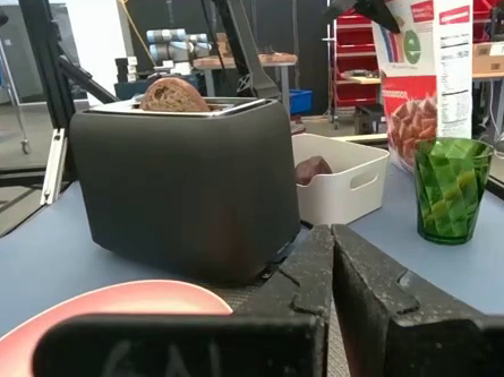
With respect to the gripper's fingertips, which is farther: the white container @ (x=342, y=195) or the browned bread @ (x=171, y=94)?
the white container
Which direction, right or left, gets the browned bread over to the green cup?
right
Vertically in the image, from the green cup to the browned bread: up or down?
up
